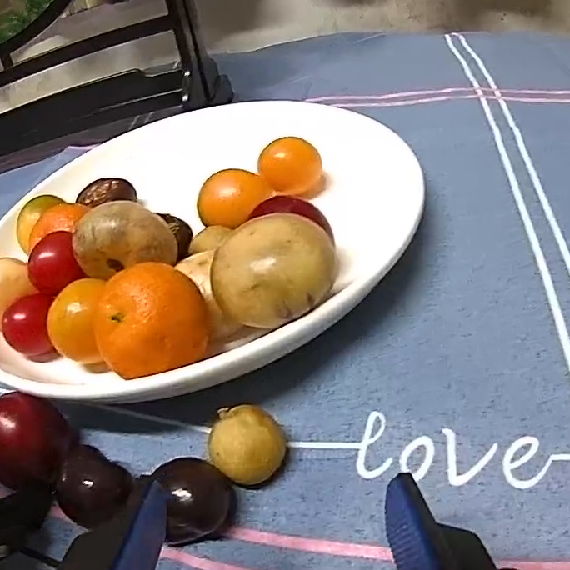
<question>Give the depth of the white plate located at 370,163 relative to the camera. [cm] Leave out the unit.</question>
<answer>26.3</answer>
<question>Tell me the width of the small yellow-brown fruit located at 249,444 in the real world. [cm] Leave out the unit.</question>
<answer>2.8</answer>
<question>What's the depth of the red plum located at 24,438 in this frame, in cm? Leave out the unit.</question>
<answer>17.4</answer>
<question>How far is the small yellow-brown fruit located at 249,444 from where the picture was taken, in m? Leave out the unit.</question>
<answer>0.166</answer>
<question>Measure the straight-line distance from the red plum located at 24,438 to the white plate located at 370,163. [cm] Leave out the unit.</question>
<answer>21.8</answer>
